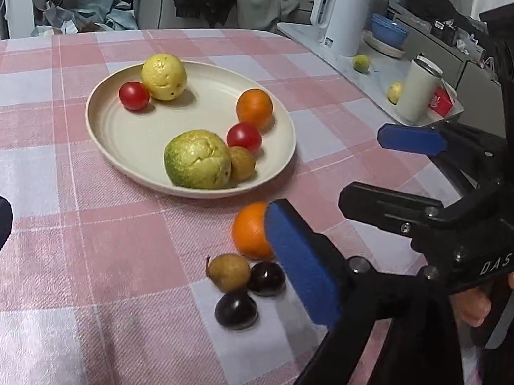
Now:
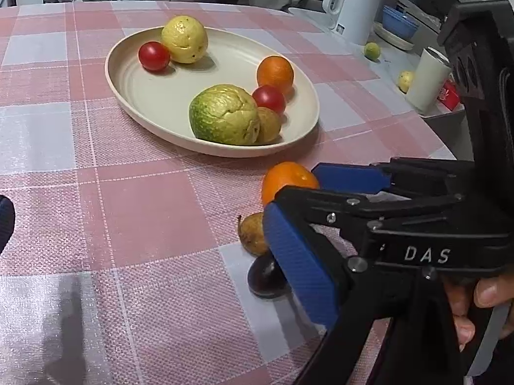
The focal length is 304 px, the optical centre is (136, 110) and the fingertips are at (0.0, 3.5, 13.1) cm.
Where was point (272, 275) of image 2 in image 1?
[237, 311]
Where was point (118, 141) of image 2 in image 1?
[98, 185]
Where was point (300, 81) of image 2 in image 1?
[279, 112]
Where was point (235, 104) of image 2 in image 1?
[205, 152]
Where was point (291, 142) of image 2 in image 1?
[263, 182]
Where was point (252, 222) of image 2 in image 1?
[219, 262]
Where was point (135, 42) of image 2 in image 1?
[116, 82]
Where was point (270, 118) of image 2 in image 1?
[243, 158]
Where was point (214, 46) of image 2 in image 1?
[195, 80]
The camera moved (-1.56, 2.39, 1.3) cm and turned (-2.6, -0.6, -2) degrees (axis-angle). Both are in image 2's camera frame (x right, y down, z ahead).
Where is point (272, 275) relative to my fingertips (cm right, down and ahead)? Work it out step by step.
In image 1: (237, 311)
Lens distortion: too large to triangulate
Depth by eye ≈ 12.2 cm
Right of the camera ≈ 6.7 cm
Down from the camera ≈ 8.1 cm
From the fingertips = (right, down, depth) − fingertips = (6.7, 8.1, 12.2) − (0.0, 3.5, 13.1) = (6.7, 4.6, -0.9) cm
Between the fingers? no
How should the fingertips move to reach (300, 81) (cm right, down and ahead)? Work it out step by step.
In image 1: (279, 112)
Lens distortion: too large to triangulate
Depth by eye ≈ 26.9 cm
Right of the camera ≈ 16.3 cm
Down from the camera ≈ -2.9 cm
From the fingertips = (right, down, depth) − fingertips = (16.3, -2.9, 26.9) − (0.0, 3.5, 13.1) = (16.3, -6.4, 13.8) cm
Between the fingers? no
